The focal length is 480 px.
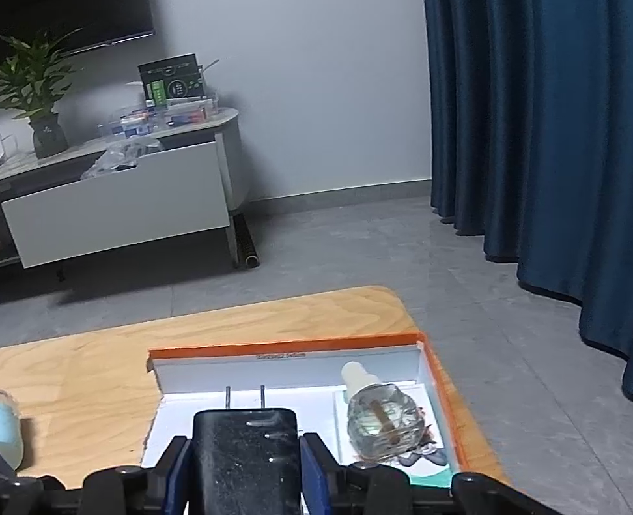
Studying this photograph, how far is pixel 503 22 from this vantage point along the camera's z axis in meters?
1.087

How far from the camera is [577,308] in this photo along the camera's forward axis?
3.798 feet

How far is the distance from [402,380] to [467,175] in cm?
119.5

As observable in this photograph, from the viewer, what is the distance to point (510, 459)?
2.470ft

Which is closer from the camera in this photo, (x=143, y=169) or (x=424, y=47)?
(x=143, y=169)

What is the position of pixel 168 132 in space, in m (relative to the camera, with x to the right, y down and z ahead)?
(-0.383, -0.345, 1.233)

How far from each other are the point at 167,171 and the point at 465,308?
2.677 feet

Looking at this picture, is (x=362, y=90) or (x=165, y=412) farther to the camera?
(x=362, y=90)

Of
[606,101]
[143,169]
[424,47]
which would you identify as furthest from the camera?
[424,47]

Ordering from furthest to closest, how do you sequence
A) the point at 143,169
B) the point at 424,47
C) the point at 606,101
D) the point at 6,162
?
the point at 424,47, the point at 6,162, the point at 143,169, the point at 606,101

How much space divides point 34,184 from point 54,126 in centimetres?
20.4

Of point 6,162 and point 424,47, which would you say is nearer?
point 6,162

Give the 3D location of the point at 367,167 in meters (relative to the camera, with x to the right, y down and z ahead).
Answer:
(0.192, -0.333, 1.772)

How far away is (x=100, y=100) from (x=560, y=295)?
1530 millimetres

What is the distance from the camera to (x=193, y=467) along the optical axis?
0.120m

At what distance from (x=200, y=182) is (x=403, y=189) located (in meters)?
0.887

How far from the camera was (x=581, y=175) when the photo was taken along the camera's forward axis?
102.6cm

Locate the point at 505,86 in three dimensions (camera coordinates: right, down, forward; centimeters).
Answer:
(50.4, -45.9, 116.1)

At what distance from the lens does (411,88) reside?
5.438 feet

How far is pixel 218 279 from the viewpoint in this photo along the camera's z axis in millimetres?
1388

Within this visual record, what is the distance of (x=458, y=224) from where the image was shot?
153.5 centimetres

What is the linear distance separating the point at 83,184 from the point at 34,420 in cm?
88.4

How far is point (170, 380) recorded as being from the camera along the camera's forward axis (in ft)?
1.265
